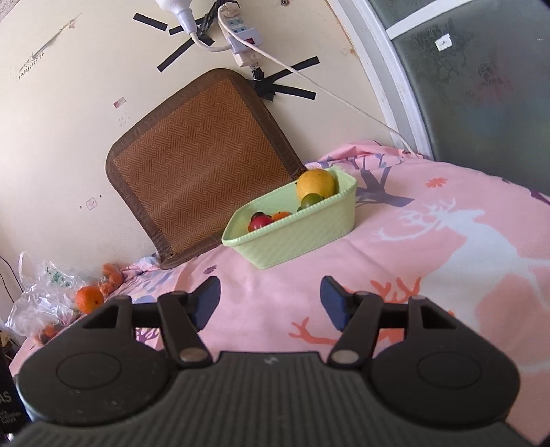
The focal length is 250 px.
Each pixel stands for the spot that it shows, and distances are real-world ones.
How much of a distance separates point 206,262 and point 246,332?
0.221m

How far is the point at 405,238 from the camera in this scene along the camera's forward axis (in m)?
0.227

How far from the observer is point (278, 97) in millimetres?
524

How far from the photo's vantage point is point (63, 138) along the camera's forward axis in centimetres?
48.6

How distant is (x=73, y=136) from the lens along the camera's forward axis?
48.9 centimetres

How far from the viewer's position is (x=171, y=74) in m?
0.483

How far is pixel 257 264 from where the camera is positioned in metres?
0.306

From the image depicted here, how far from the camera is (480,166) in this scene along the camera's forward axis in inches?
13.32

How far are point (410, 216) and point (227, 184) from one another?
15.33 inches

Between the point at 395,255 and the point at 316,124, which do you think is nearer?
the point at 395,255

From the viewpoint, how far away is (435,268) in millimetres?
173

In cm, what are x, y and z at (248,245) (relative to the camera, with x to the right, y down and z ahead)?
(-2.2, 2.8, 28.4)

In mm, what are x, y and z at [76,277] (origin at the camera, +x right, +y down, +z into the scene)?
(-452, 134, 471)

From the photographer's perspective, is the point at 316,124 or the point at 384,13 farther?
the point at 316,124

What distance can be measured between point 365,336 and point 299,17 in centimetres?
65.5

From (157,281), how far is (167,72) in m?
0.455

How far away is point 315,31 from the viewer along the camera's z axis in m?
0.481

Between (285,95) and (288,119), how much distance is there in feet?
0.191

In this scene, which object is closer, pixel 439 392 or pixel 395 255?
pixel 439 392

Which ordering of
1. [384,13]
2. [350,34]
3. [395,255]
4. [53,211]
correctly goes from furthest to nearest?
[53,211] → [350,34] → [384,13] → [395,255]

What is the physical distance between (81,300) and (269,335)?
18.09 inches

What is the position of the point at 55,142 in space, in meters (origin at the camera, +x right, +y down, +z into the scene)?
(-0.565, -0.206, 0.484)

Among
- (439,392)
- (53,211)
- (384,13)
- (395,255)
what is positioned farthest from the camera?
(53,211)
